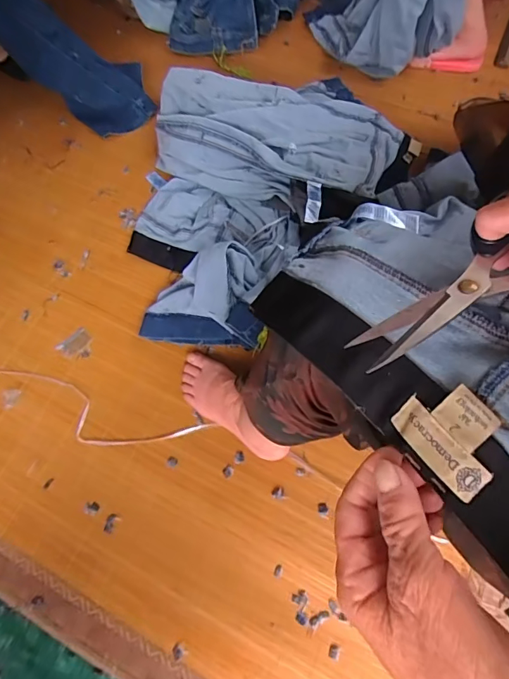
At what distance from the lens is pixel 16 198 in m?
0.953

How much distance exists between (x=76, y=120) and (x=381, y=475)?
108.1 cm

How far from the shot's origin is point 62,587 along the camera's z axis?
2.311 feet

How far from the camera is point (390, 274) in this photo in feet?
0.978

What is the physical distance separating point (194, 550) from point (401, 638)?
1.717 ft

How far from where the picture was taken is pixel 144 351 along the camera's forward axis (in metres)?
0.799

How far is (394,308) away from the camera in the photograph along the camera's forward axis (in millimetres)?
285

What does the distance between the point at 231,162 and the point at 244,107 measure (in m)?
0.105

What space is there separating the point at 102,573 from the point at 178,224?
1.888ft

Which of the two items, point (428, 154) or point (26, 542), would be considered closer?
point (26, 542)

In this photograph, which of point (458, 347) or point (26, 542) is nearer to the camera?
point (458, 347)

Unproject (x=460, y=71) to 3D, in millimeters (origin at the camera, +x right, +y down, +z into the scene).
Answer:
(488, -637, 887)

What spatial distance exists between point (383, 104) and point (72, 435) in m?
0.925

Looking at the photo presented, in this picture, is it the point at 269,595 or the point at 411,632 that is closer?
the point at 411,632

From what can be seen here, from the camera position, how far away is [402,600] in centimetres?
20.8

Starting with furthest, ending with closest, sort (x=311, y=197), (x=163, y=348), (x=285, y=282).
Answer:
(x=163, y=348), (x=311, y=197), (x=285, y=282)

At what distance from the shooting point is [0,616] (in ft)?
2.343

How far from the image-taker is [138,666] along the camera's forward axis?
661 millimetres

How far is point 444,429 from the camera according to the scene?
9.64 inches

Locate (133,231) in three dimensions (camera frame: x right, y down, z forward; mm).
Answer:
(-232, -226, 846)

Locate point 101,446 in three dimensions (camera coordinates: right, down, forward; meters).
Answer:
(-0.239, 0.157, 0.751)

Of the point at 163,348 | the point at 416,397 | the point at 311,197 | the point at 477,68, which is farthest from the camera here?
the point at 477,68

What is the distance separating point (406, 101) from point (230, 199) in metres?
0.486
